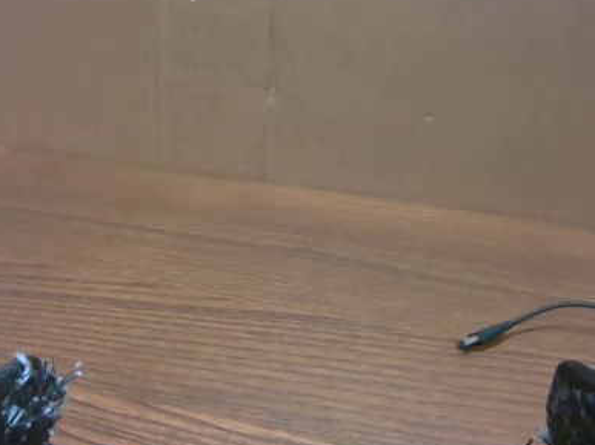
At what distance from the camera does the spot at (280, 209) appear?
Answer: I'd estimate 23.0 inches.
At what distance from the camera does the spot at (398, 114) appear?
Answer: I'd estimate 23.1 inches.
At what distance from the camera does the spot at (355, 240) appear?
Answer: I'd estimate 20.9 inches.
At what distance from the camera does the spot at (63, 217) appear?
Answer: I'd estimate 21.2 inches.
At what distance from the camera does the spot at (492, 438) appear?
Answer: I'd estimate 12.4 inches.
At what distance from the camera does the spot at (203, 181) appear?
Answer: I'd estimate 25.4 inches.
